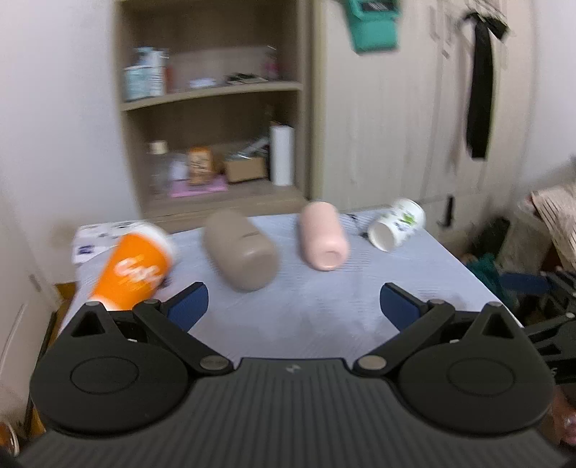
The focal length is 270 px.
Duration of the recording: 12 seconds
Given the taupe cup @ (241, 250) and the pink cup @ (322, 239), return the one closer to the camera.
Answer: the taupe cup
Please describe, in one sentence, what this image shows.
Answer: A black two-fingered gripper is positioned over a pale table on which several cups of different colours lie on their sides, with a shelving unit in the background.
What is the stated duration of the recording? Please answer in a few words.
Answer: 12 seconds
Tell me the distance from the camera to the white cup @ (396, 225).
Answer: 393 millimetres from the camera.
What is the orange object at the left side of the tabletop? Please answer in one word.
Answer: Cup
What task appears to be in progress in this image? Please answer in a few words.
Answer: Picking up or arranging cups
